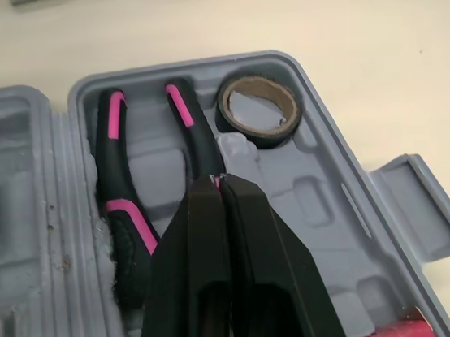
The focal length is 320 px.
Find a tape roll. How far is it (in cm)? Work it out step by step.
Pixel: (248, 84)
Edges: (218, 94), (296, 127)
Apparent span = √((296 − 218)² + (127 − 94)²) = 85 px
Physical span ≈ 4.1 cm
Distance = focal length × physical span / apparent span = 320 × 4.1 / 85 = 15.4 cm
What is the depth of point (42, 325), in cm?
10.2
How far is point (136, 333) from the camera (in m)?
0.108
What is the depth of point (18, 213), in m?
0.131
